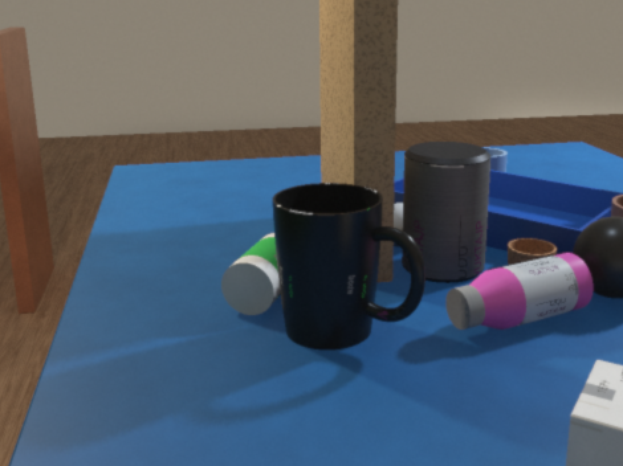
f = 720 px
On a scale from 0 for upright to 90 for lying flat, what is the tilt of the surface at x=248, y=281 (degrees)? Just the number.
0

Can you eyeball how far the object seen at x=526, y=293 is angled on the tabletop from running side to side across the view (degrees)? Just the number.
24

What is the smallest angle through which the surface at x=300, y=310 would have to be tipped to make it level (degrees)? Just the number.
85

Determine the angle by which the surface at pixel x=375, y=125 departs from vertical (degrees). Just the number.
0

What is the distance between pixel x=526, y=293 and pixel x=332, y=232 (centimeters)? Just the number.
15.4

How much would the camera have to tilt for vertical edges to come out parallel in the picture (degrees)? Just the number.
20

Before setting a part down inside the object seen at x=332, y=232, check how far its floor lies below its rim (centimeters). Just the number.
9.6

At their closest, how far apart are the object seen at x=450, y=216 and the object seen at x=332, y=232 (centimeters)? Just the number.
7.8

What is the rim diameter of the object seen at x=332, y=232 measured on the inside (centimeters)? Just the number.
7.4

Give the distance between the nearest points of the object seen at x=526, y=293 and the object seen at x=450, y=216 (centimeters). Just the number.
5.3

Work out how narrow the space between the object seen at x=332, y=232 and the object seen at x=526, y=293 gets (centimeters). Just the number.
3.6

